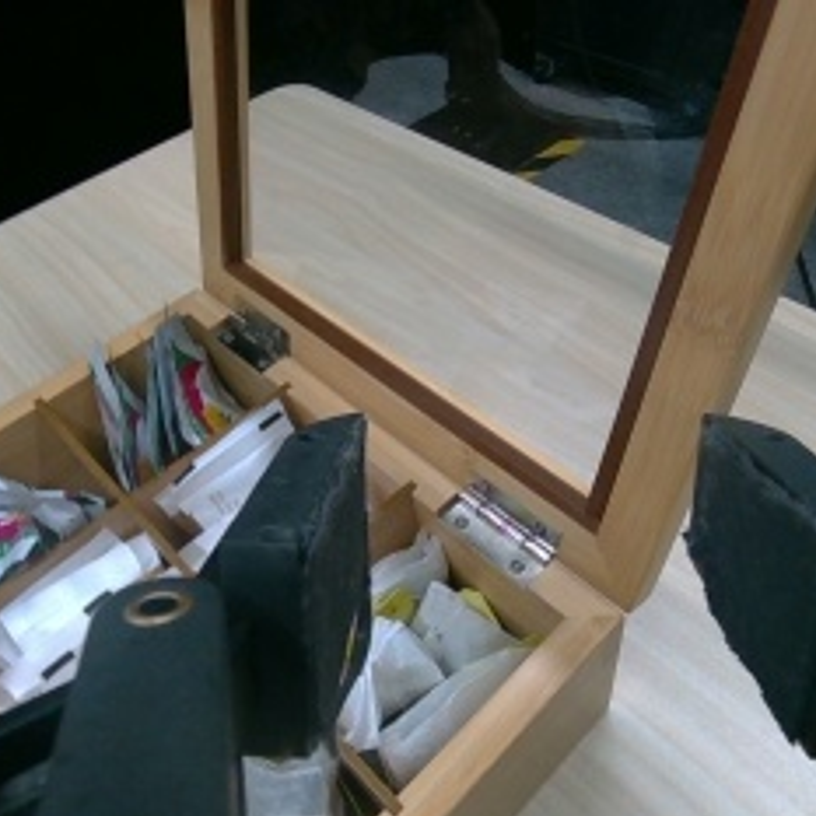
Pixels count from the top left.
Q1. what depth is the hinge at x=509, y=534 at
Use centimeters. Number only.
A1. 23.9

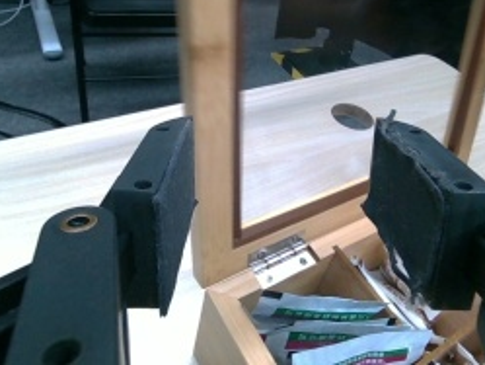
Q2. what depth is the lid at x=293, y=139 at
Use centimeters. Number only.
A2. 22.5

